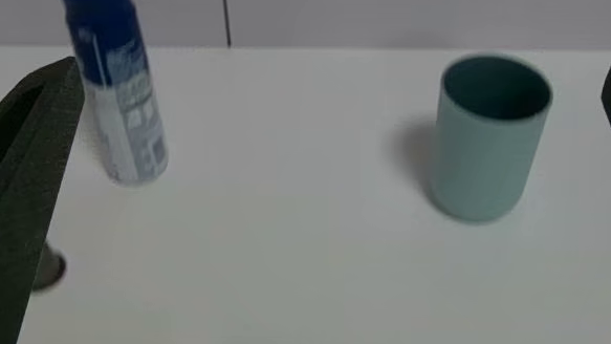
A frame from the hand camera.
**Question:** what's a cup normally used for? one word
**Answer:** Drinking

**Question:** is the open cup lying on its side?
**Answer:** No, the cup is standing upright.

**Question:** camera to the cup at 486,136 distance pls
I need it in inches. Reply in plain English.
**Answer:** 16.8 in.

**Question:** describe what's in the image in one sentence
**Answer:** A blurry view of a white surface with a blue and white can on the left, a muted teal cup on the right, and dark gripper parts at the edges.

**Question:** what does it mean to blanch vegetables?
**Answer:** Boil briefly, then chill in ice water

